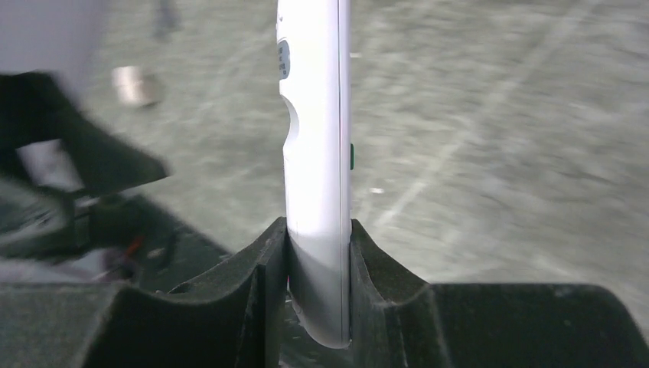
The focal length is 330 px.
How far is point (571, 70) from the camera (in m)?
0.252
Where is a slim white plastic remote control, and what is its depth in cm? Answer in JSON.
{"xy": [314, 19], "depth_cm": 9.4}
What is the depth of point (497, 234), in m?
0.266
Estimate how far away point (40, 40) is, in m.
0.548
